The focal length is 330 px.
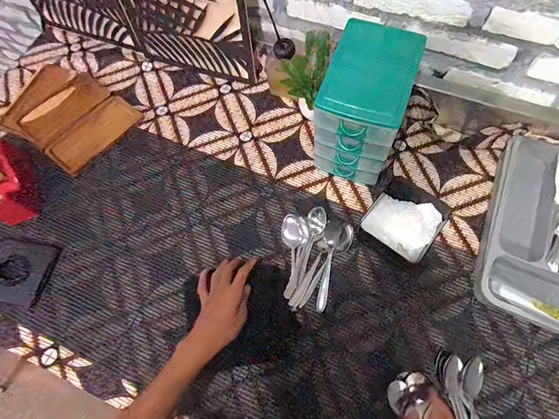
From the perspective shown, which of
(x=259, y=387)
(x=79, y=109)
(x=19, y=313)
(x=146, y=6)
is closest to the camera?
(x=259, y=387)

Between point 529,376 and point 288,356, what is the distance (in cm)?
39.6

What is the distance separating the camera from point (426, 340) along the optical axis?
0.549m

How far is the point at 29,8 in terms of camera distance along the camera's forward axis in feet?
3.995

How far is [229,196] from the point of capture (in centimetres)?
68.3

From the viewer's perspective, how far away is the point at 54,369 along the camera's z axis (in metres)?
0.588

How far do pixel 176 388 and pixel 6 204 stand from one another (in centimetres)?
56.8

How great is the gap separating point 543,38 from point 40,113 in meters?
1.014

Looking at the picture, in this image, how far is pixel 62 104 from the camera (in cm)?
80.4

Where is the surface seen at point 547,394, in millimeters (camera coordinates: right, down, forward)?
(431, 297, 505)

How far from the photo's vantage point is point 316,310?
0.581 meters

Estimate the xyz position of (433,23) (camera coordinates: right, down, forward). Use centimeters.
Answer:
(26.7, -32.0, 55.3)

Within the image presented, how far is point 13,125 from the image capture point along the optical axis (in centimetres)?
80.6

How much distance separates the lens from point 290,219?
618 millimetres

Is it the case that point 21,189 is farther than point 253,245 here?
Yes

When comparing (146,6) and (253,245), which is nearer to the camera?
(253,245)

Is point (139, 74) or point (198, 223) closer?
point (198, 223)

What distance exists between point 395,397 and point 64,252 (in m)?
0.646

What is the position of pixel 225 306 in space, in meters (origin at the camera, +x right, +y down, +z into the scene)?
(-0.082, 0.150, 0.509)

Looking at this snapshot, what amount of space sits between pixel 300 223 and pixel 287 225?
2.7 centimetres

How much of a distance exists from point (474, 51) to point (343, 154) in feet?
0.958

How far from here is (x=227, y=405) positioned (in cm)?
54.3

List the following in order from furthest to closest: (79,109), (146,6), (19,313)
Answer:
(79,109)
(146,6)
(19,313)
